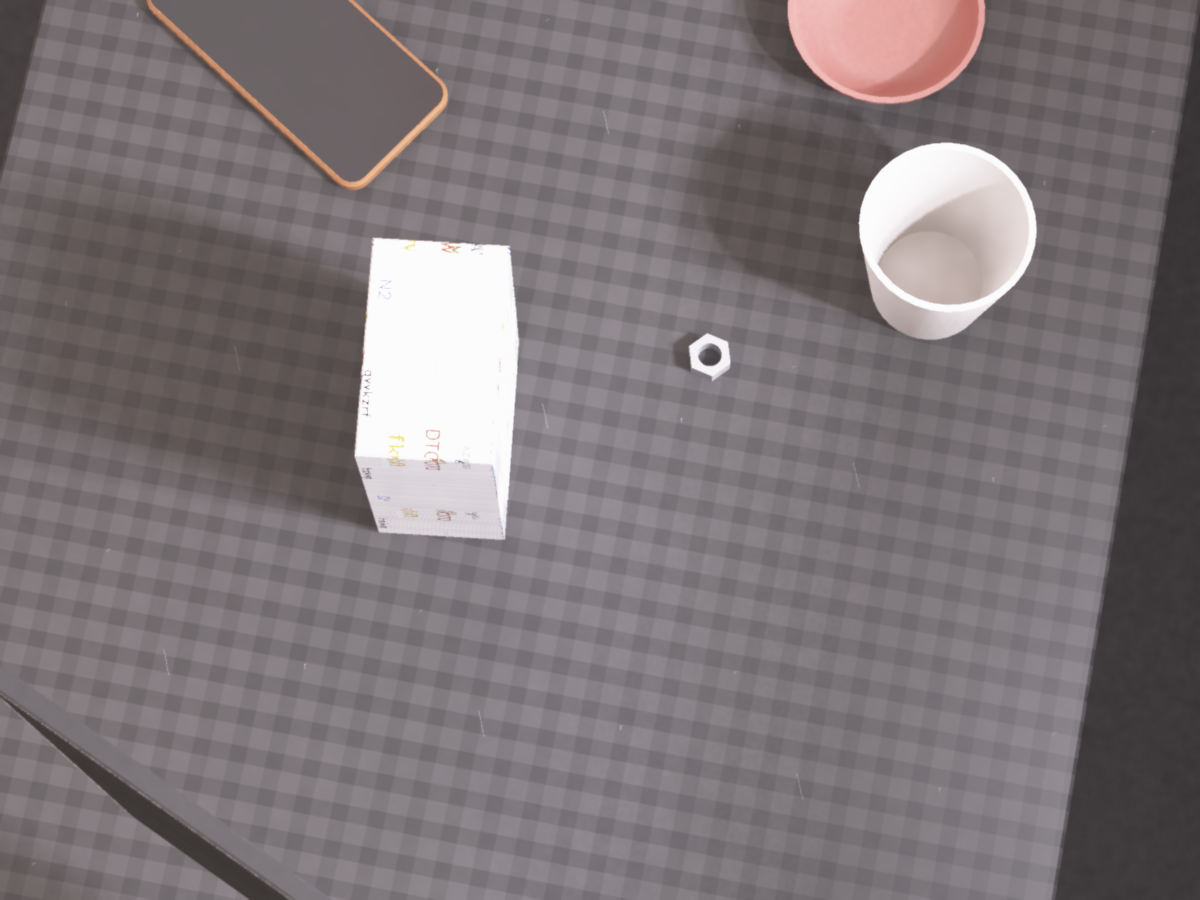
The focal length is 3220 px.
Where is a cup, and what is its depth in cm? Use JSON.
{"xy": [944, 237], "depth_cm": 163.5}
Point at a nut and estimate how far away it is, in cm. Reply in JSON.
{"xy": [711, 344], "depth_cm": 161.8}
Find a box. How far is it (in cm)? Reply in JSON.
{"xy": [438, 388], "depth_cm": 145.3}
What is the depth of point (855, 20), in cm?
166.4
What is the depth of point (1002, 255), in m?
1.59
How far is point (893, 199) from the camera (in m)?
1.58
